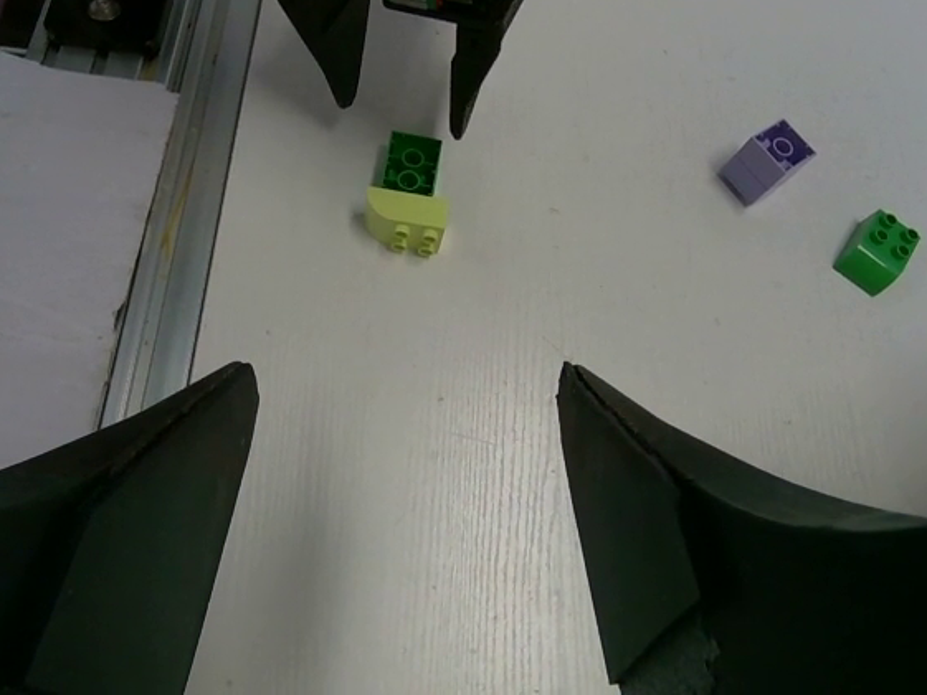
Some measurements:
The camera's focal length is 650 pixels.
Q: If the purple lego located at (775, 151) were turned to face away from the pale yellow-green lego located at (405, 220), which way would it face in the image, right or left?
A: right
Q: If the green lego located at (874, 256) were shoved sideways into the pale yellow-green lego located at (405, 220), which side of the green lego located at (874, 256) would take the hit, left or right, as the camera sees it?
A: left
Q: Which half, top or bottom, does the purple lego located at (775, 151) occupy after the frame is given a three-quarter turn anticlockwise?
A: bottom
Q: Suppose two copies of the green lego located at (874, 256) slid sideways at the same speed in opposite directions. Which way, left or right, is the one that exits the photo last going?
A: left
